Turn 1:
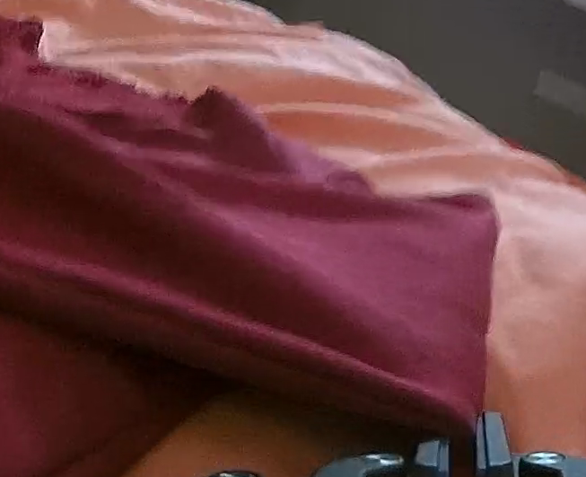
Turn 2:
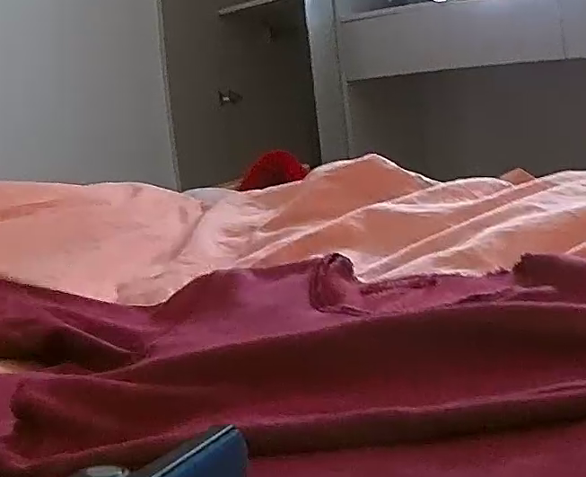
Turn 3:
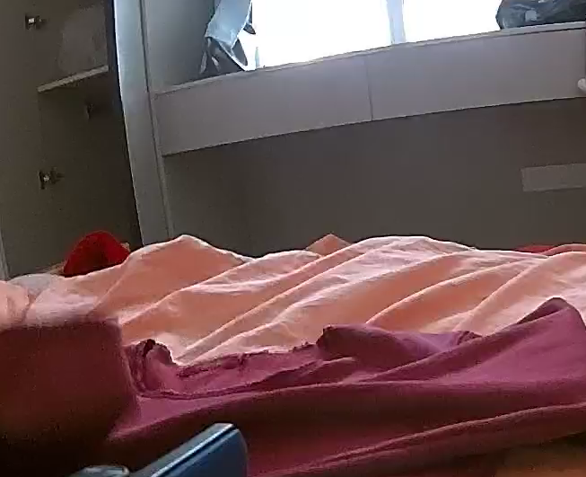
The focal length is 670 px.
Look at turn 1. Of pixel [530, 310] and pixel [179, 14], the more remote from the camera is pixel [179, 14].
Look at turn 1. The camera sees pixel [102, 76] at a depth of 372 millimeters.
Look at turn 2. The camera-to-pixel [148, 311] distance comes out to 534 millimeters.
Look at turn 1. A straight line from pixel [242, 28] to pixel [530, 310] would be 418 millimeters long.
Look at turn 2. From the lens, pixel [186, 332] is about 464 millimeters away.
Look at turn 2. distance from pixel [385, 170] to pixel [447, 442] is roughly 618 millimeters
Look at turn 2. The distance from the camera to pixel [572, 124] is 2090 millimeters.
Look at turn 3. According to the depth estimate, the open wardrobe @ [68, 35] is 2254 millimeters from the camera.
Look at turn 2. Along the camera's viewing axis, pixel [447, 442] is 189 millimeters out.
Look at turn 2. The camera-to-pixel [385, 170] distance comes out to 787 millimeters.
